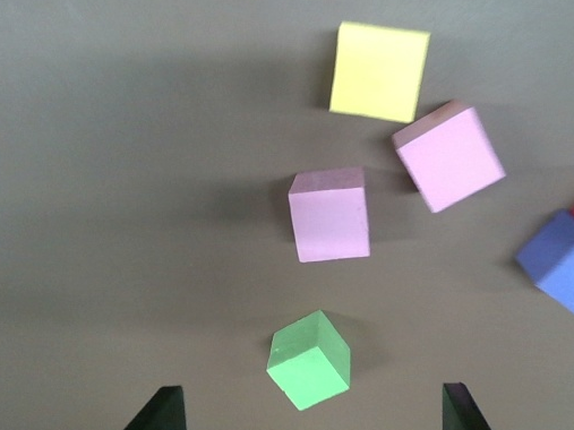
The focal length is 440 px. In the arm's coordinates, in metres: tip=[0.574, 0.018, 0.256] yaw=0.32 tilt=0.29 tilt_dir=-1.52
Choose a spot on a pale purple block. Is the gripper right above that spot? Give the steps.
Pale purple block: pixel (326, 200)
Where the gripper would land: (346, 207)
Gap right in the picture ≈ -0.016 m
Gap up in the picture ≈ 0.005 m
Picture right, in the arm's axes = (cos(yaw), sin(yaw)) = (cos(0.32), sin(0.32)) = (0.949, 0.315)
Picture up, in the arm's axes = (-sin(yaw), cos(yaw)) = (-0.315, 0.949)
Move = gap right * picture right + gap up * picture up = -0.016 * (0.949, 0.315) + 0.005 * (-0.315, 0.949) = (-0.017, 0.000) m
Target = tip + move = (0.574, 0.018) + (-0.017, 0.000) = (0.557, 0.018) m
Distance to move = sqrt((-0.017)^2 + 0.000^2) = 0.017 m
Lined up (within 0.02 m)? 0.017 < 0.02, so yes
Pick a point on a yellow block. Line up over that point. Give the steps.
Yellow block: pixel (379, 60)
Where the gripper would land: (346, 207)
Gap right in the picture ≈ 0.024 m
Gap up in the picture ≈ 0.110 m
Picture right, in the arm's axes = (cos(yaw), sin(yaw)) = (cos(0.32), sin(0.32)) = (0.949, 0.315)
Picture up, in the arm's axes = (-sin(yaw), cos(yaw)) = (-0.315, 0.949)
Move = gap right * picture right + gap up * picture up = 0.024 * (0.949, 0.315) + 0.110 * (-0.315, 0.949) = (-0.012, 0.112) m
Target = tip + move = (0.574, 0.018) + (-0.012, 0.112) = (0.562, 0.130) m
Distance to move = sqrt((-0.012)^2 + 0.112^2) = 0.113 m
Lined up already (within 0.02 m)? 0.113 >= 0.02, so no
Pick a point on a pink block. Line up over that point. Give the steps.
Pink block: pixel (445, 151)
Where the gripper would land: (346, 207)
Gap right in the picture ≈ 0.074 m
Gap up in the picture ≈ 0.047 m
Picture right, in the arm's axes = (cos(yaw), sin(yaw)) = (cos(0.32), sin(0.32)) = (0.949, 0.315)
Picture up, in the arm's axes = (-sin(yaw), cos(yaw)) = (-0.315, 0.949)
Move = gap right * picture right + gap up * picture up = 0.074 * (0.949, 0.315) + 0.047 * (-0.315, 0.949) = (0.055, 0.068) m
Target = tip + move = (0.574, 0.018) + (0.055, 0.068) = (0.629, 0.086) m
Distance to move = sqrt(0.055^2 + 0.068^2) = 0.087 m
Lined up already (within 0.02 m)? 0.087 >= 0.02, so no
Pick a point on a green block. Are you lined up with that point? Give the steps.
Green block: pixel (309, 364)
Where the gripper would land: (346, 207)
Gap right in the picture ≈ -0.037 m
Gap up in the picture ≈ -0.159 m
Picture right, in the arm's axes = (cos(yaw), sin(yaw)) = (cos(0.32), sin(0.32)) = (0.949, 0.315)
Picture up, in the arm's axes = (-sin(yaw), cos(yaw)) = (-0.315, 0.949)
Move = gap right * picture right + gap up * picture up = -0.037 * (0.949, 0.315) + (-0.159) * (-0.315, 0.949) = (0.015, -0.163) m
Target = tip + move = (0.574, 0.018) + (0.015, -0.163) = (0.589, -0.145) m
Distance to move = sqrt(0.015^2 + (-0.163)^2) = 0.164 m
Lined up (within 0.02 m)? 0.164 >= 0.02, so no
